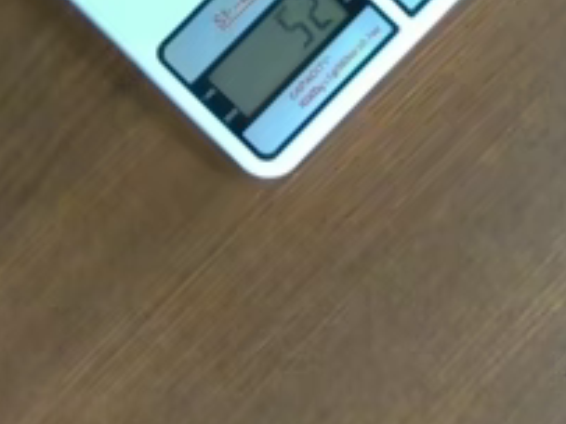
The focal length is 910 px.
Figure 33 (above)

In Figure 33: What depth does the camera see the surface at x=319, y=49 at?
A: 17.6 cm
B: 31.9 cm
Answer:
B
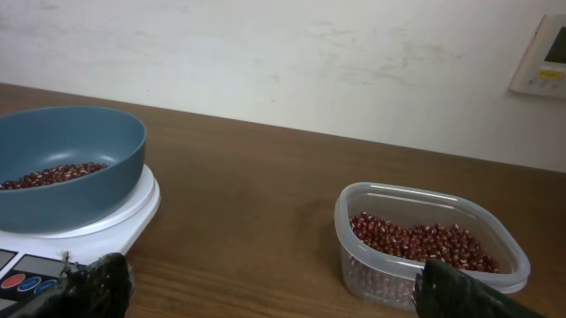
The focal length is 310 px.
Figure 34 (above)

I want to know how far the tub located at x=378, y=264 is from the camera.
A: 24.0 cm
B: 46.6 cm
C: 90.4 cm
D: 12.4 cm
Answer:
A
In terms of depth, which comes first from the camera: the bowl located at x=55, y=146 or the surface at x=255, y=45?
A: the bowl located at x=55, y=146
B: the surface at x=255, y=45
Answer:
A
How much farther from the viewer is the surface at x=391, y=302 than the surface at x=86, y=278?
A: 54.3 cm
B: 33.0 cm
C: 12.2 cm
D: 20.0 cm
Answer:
D
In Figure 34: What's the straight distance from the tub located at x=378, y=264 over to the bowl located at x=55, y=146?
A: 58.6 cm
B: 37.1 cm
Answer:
B
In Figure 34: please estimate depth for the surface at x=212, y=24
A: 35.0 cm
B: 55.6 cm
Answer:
B
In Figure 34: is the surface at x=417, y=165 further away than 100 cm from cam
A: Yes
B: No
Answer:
B
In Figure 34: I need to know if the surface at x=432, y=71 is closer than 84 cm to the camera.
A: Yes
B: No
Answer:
A
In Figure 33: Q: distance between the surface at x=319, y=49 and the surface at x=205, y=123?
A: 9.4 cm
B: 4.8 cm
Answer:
B
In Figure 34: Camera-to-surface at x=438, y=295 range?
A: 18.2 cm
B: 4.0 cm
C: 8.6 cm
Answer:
C
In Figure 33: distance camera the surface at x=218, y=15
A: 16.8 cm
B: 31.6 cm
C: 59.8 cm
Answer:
B
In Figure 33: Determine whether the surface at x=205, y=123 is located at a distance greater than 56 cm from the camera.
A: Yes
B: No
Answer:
B
